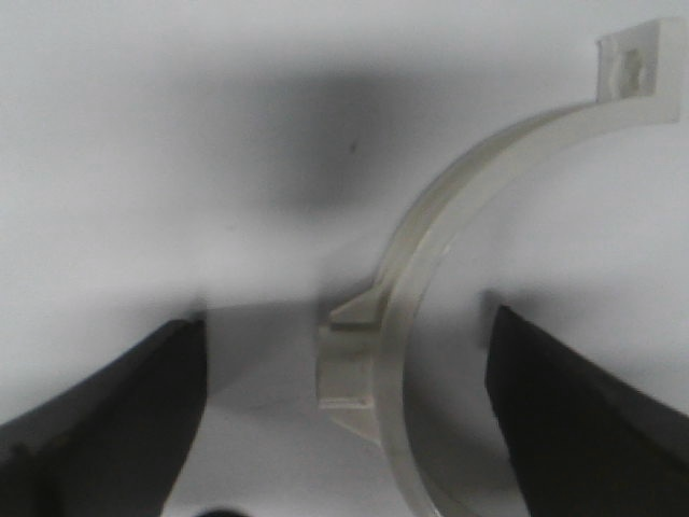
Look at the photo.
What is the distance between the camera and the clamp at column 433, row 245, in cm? ~11.3 centimeters.
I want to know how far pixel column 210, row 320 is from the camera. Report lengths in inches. ~4.9 inches.
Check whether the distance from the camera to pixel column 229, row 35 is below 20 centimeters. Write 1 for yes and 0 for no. 1
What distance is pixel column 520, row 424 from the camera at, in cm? ~10.4 centimeters.
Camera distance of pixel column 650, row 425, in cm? ~7.2 centimeters.
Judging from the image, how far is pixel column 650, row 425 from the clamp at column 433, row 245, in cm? ~5.2 centimeters.
